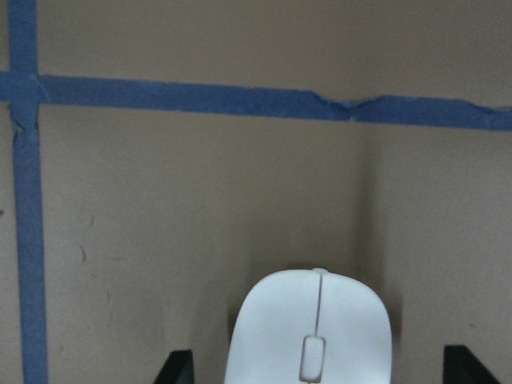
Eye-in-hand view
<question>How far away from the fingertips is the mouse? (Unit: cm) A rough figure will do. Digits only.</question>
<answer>2</answer>
